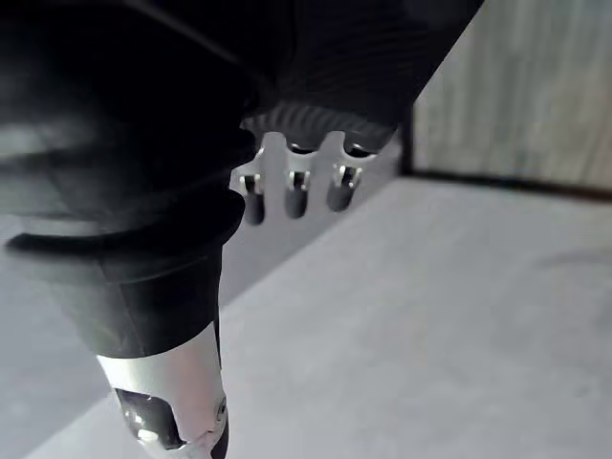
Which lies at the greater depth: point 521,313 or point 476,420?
point 521,313
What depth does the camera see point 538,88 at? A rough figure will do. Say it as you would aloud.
five hundred eighty-nine millimetres
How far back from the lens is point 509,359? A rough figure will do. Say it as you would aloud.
three hundred seventy-four millimetres
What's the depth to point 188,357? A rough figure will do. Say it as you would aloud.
seventy-four millimetres
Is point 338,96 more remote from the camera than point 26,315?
nope
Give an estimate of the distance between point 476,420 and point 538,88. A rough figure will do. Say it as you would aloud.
six hundred fifty-four millimetres
